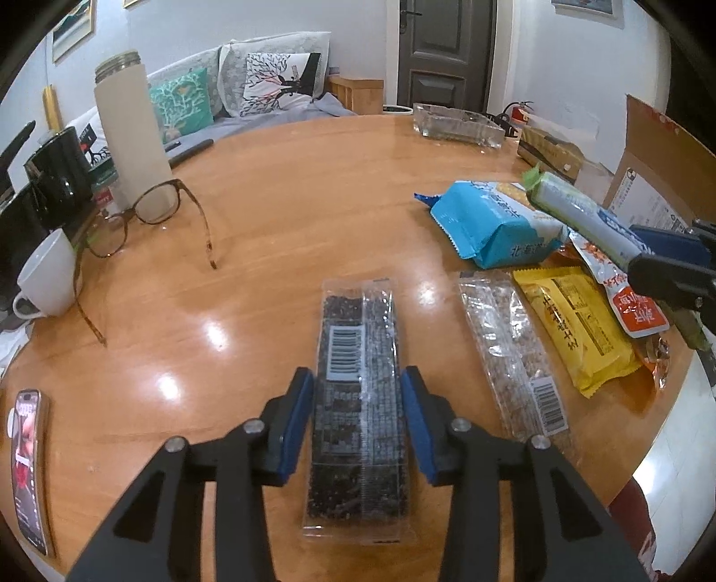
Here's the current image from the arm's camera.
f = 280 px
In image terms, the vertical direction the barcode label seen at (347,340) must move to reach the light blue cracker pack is up.
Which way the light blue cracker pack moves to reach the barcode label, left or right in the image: left.
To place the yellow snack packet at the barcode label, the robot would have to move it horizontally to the left in the image.
